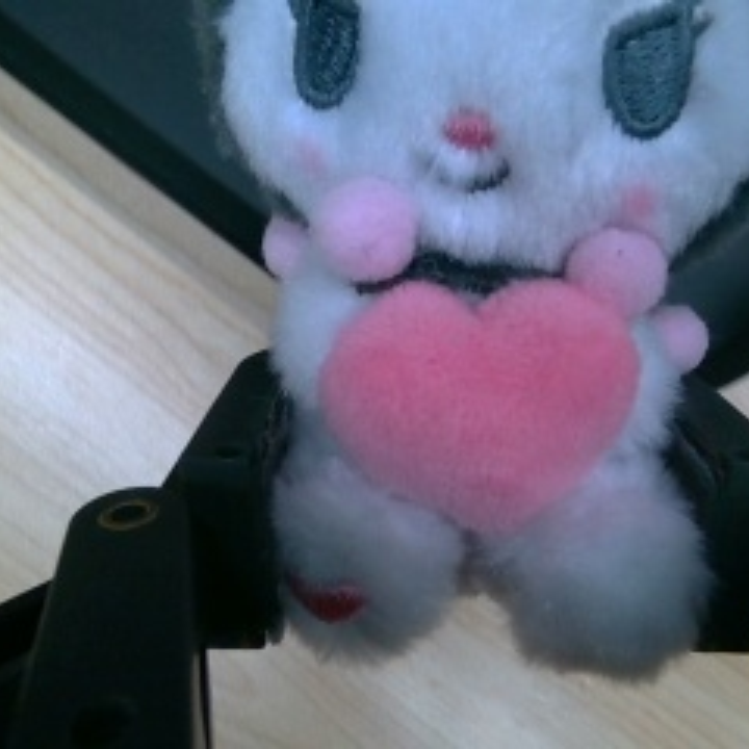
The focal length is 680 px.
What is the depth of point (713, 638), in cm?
7.6
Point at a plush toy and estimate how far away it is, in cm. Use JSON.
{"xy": [500, 148], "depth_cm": 5.6}
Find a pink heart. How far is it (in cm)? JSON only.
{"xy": [479, 394], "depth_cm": 5.8}
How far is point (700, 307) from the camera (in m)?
0.18
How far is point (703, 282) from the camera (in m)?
0.18
